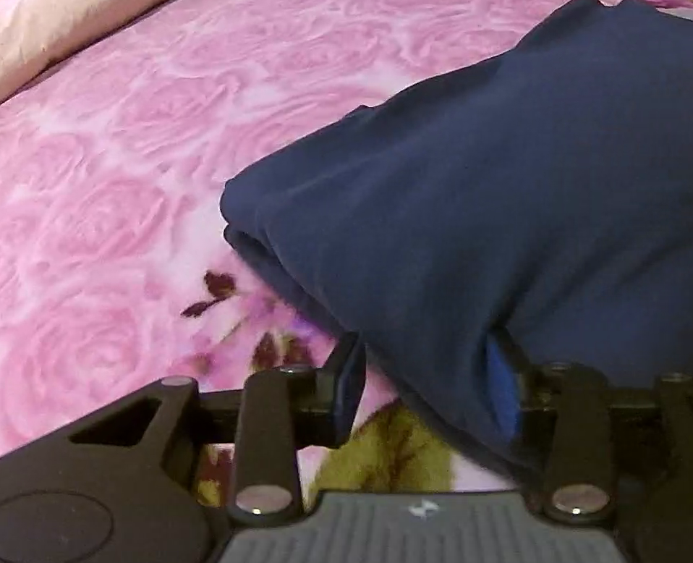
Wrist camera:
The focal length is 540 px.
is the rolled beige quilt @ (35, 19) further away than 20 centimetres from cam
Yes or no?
yes
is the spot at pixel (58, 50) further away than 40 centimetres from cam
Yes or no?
yes
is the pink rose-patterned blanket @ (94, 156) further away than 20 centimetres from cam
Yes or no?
yes
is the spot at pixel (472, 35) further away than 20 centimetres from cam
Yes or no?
yes
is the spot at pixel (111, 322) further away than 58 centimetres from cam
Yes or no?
no
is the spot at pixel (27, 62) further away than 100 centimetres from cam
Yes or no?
no
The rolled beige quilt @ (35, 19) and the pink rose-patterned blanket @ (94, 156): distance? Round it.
34 centimetres
